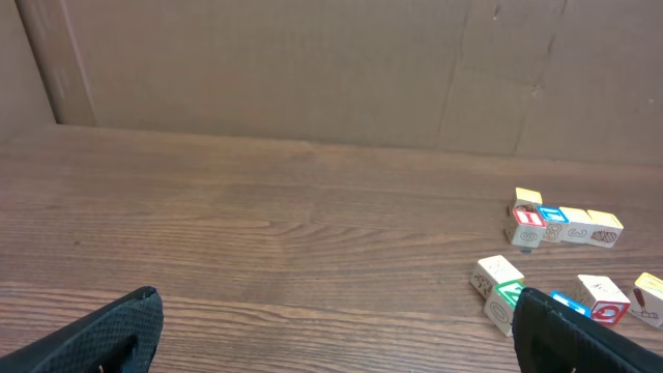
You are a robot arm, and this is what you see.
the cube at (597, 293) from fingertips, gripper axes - 23.2 centimetres right, then 14.0 centimetres down, then 15.1 centimetres forward.
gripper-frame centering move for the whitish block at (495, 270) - 15.1 centimetres right, then 13.4 centimetres down.
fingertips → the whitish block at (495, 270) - 26.7 centimetres.
